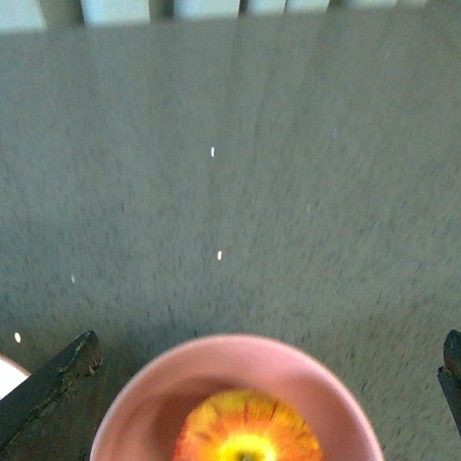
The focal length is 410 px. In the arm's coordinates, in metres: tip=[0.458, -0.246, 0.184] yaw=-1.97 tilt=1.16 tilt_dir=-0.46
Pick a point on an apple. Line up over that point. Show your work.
Apple: pixel (247, 458)
Going straight down, the gripper lands at: (217, 423)
Error right in the image ≈ 0.013 m
Error up in the image ≈ -0.013 m
Image right, in the arm's axes = (cos(yaw), sin(yaw)) = (cos(-1.97), sin(-1.97)) = (-0.389, -0.921)
Image up, in the arm's axes = (-sin(yaw), cos(yaw)) = (0.921, -0.389)
Move = error right × image right + error up × image up = 0.013 × (-0.389, -0.921) + (-0.013) × (0.921, -0.389) = (-0.017, -0.007) m
New position = tip + move = (0.458, -0.246) + (-0.017, -0.007) = (0.441, -0.253) m
Distance to move = √((-0.017)² + (-0.007)²) = 0.018 m
Lined up before moving (within 0.02 m)? 0.018 < 0.02, so yes
